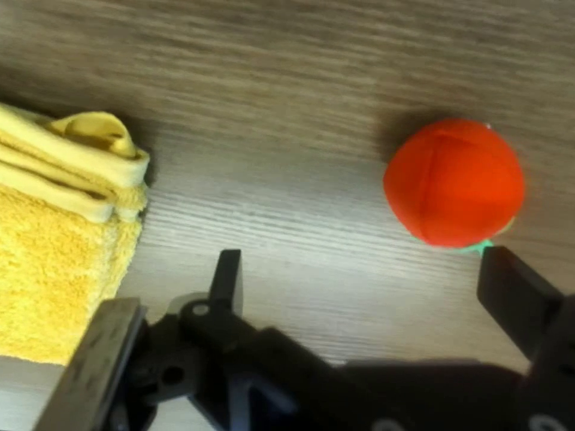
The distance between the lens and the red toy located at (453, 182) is 157mm.
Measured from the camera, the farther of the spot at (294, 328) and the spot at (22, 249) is the spot at (294, 328).
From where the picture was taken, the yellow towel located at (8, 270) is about 227mm away.
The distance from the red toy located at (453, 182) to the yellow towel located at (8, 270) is 218mm.
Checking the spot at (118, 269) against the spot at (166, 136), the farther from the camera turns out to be the spot at (118, 269).
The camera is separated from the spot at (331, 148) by 190mm.
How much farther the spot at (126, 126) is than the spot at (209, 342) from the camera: 85mm.
